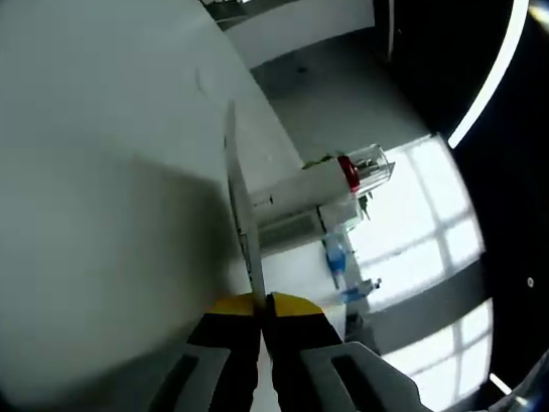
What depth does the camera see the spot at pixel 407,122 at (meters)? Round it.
Approximately 2.35 m.
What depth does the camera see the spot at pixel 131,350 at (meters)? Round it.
Approximately 0.07 m.
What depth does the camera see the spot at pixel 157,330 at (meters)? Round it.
Approximately 0.09 m.
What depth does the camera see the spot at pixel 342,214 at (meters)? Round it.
Approximately 0.19 m.
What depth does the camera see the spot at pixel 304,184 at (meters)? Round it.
Approximately 0.20 m.
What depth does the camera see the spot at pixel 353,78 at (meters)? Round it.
Approximately 2.68 m.
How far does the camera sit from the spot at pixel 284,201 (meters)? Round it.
0.20 m, roughly.
